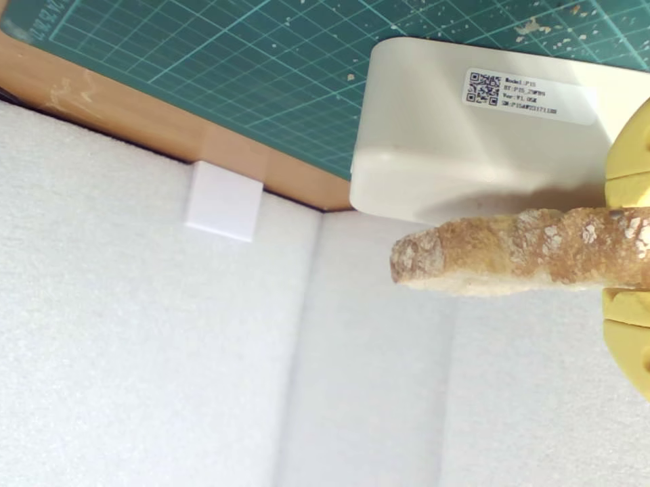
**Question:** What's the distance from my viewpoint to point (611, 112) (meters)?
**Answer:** It's roughly 0.238 meters from the lens.

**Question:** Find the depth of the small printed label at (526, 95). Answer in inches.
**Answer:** Looks like 9.4 inches.

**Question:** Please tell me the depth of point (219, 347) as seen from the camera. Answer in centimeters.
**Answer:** The camera is 55.9 centimeters from point (219, 347).

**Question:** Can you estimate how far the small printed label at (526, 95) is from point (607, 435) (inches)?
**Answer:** 9.6 inches or so.

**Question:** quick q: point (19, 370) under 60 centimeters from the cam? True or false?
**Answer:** True

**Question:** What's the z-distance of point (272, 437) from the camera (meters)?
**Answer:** Roughly 0.602 meters.

